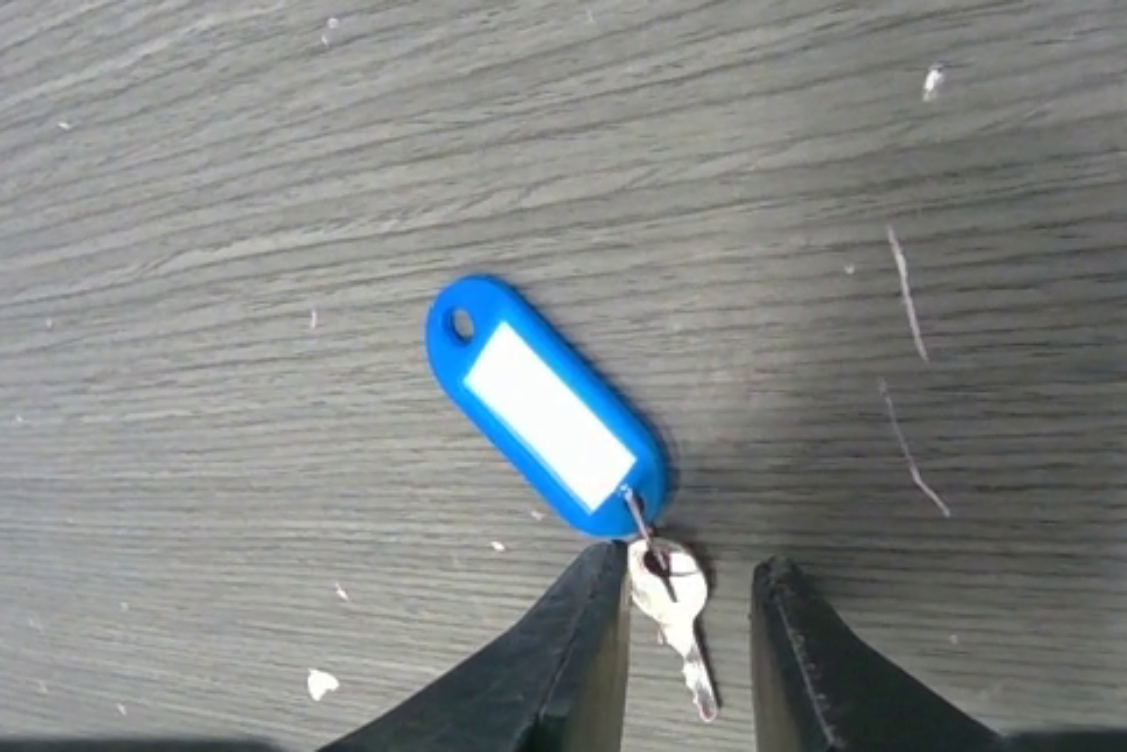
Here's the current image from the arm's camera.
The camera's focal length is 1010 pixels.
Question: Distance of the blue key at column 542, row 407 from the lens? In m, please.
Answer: Estimated at 0.152 m.

